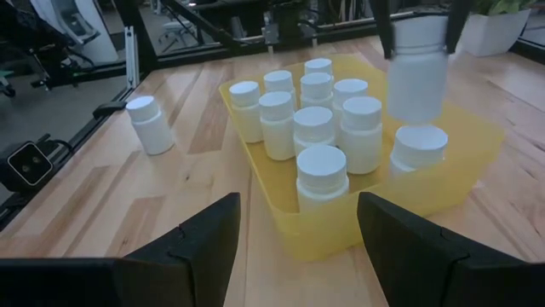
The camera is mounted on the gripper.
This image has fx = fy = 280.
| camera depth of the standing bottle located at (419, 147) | 196 millimetres |
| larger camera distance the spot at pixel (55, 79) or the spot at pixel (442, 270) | The spot at pixel (55, 79) |
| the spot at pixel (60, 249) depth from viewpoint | 265 millimetres |
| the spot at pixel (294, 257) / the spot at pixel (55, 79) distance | 832 millimetres |
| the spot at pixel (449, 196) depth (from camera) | 220 millimetres |
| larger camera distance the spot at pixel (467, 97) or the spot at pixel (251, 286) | The spot at pixel (467, 97) |
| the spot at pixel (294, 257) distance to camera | 210 millimetres |
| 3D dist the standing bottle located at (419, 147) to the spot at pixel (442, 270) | 154 millimetres |
